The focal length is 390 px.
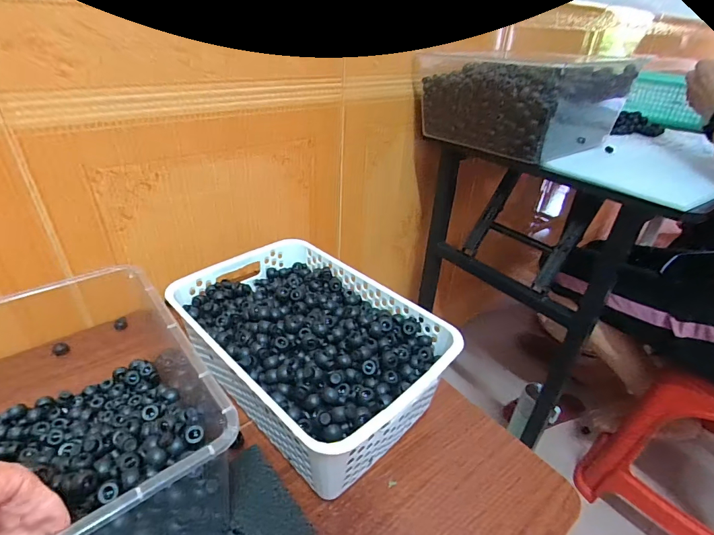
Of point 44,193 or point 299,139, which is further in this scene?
point 299,139

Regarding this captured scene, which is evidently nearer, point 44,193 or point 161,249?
point 44,193

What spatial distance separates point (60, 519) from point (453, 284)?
42.37 inches

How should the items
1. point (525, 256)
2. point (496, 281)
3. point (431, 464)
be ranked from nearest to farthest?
point (431, 464) → point (496, 281) → point (525, 256)

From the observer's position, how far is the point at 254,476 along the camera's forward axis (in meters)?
0.38

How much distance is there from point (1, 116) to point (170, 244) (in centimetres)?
23.3

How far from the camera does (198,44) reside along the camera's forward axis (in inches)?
19.40

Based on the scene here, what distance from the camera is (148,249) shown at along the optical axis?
0.57m

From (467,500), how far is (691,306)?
0.58 metres

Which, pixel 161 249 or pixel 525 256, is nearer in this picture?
pixel 161 249

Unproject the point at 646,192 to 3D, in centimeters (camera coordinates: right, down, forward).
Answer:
(40.2, -10.5, 54.2)

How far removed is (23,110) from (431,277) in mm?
756

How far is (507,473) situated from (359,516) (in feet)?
0.54

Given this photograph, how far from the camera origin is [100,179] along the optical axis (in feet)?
1.62

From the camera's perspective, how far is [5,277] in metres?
0.47

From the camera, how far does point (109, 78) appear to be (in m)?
0.45

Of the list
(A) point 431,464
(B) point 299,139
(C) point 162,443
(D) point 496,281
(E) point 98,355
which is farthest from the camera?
(D) point 496,281

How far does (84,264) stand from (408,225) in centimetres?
64.0

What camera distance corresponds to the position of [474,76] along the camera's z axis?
64.1cm

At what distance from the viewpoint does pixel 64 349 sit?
1.720ft

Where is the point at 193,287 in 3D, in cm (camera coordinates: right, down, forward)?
(-20.5, 2.5, 48.9)

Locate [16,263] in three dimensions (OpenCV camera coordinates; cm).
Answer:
(-41.3, -0.5, 47.3)

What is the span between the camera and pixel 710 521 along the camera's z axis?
41.22 inches
